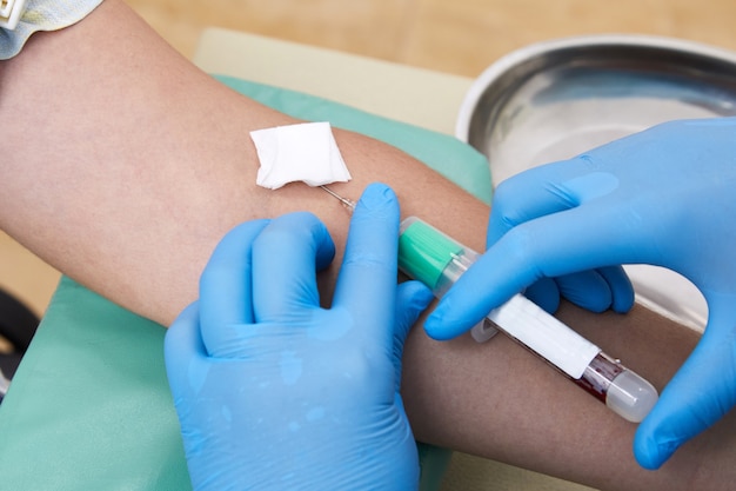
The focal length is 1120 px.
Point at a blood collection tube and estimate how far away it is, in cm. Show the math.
Pixel: (526, 323)
Opposite edges: (401, 236), (648, 410)
Size in the image = sqrt((648 - 401)**2 + (410 - 236)**2) = 302 px
Actual size ~ 10.4 cm
Depth = focal length * actual size / size in the image = 1120 * 10.4 / 302 = 38.6 cm
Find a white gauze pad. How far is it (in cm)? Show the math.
Pixel: (299, 156)
Opposite edges: (258, 152), (343, 161)
Size in the image = sqrt((343 - 258)**2 + (161 - 152)**2) = 85 px
Actual size ~ 3.2 cm
Depth = focal length * actual size / size in the image = 1120 * 3.2 / 85 = 42.2 cm
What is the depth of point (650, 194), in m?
0.393
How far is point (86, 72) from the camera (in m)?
0.418
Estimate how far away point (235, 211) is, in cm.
41.9
